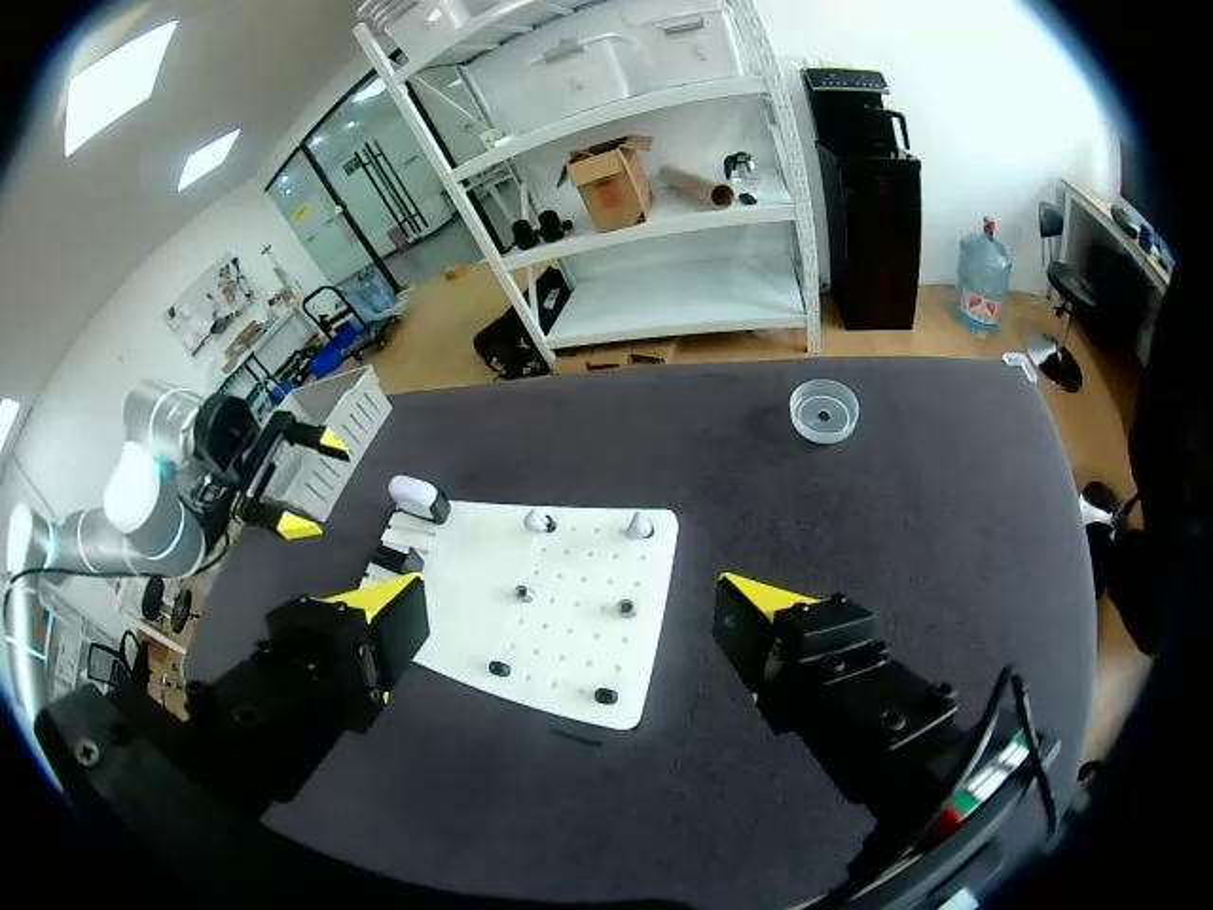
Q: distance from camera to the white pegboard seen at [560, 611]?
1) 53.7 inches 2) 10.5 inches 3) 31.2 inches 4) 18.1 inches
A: 2) 10.5 inches
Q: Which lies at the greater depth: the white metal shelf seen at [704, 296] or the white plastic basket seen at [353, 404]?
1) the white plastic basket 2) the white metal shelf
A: 2) the white metal shelf
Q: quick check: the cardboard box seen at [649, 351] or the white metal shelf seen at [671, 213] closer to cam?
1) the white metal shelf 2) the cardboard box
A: 1) the white metal shelf
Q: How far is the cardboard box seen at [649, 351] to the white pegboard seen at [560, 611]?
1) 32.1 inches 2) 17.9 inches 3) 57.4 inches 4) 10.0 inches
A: 3) 57.4 inches
